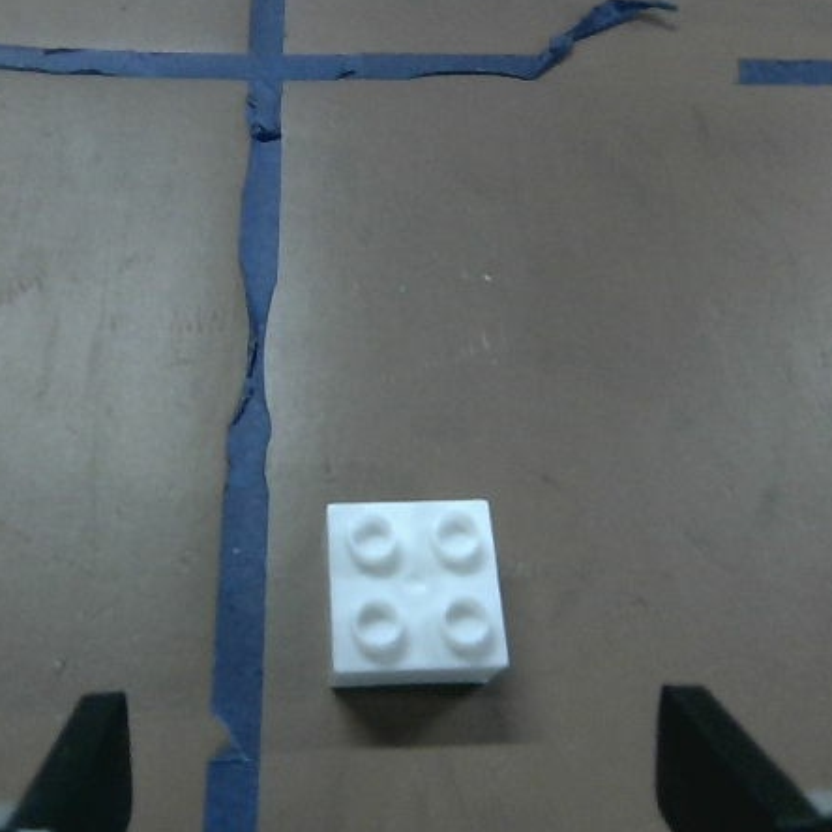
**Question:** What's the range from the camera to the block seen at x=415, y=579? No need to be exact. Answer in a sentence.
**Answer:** The distance from the camera to the block seen at x=415, y=579 is 16 cm.

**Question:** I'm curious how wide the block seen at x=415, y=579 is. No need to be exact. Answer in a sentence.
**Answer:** The block seen at x=415, y=579 is roughly 3 cm across.

